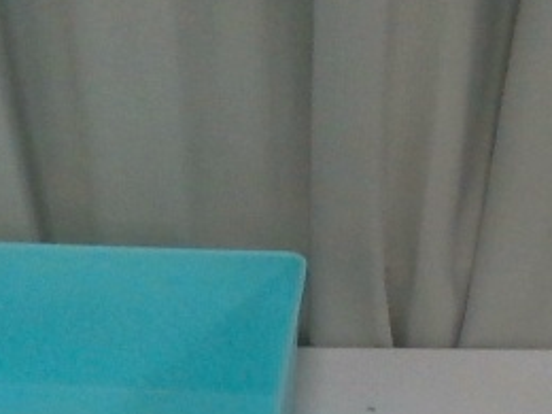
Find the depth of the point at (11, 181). roughly 21.3 in
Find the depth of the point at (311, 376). roughly 22.4 in
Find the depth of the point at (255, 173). roughly 21.4 in
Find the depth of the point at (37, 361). roughly 21.6 in
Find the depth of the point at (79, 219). roughly 22.4 in
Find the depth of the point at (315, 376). roughly 22.4 in
